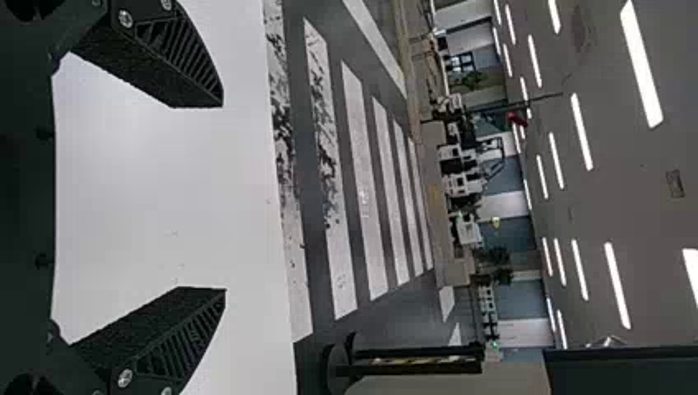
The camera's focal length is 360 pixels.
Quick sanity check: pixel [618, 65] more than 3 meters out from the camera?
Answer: yes
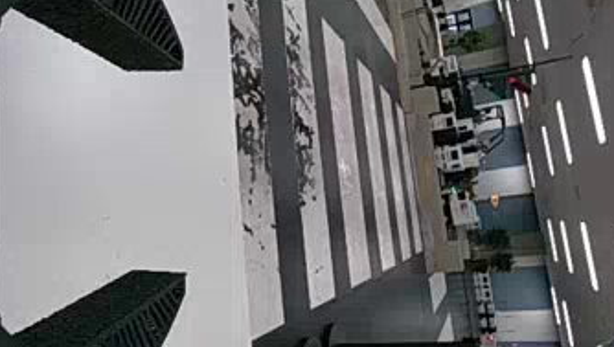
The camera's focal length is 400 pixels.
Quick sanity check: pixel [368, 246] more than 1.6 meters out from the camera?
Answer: yes
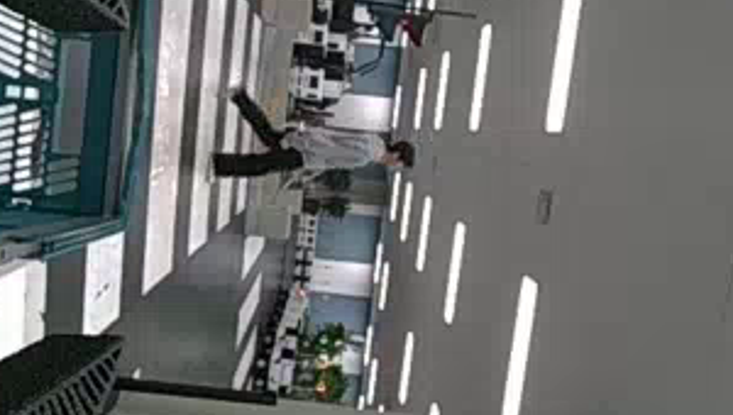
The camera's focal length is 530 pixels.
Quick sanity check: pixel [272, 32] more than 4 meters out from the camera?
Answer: yes
